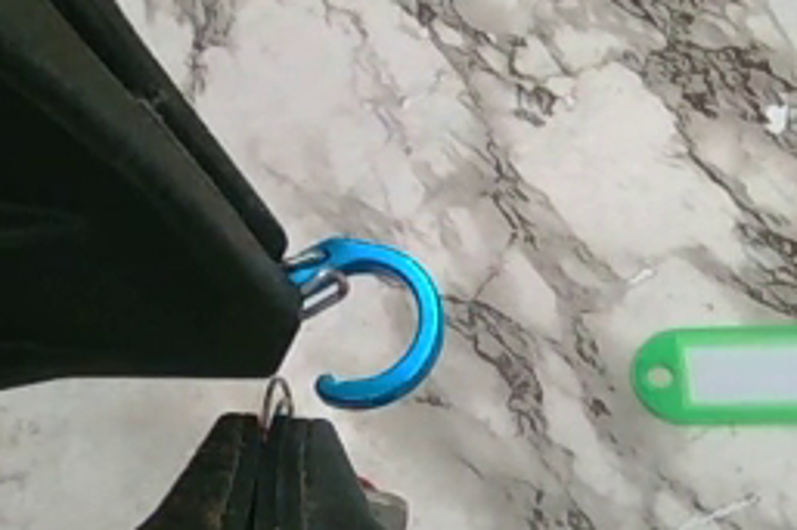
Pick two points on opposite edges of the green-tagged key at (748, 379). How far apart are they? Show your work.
Real size ≈ 2.2 cm
Edges: (748, 326), (748, 423)
Size in pixels = 423 - 326 = 97 px
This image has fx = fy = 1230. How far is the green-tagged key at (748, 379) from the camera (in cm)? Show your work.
Depth = focal length × real size / size in pixels = 1230 × 2.2 / 97 = 27.9 cm
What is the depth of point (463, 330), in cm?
27.8
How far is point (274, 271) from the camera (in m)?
0.150
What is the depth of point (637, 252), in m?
0.283
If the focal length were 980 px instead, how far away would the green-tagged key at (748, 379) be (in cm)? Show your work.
Depth = focal length × real size / size in pixels = 980 × 2.2 / 97 = 22.2 cm
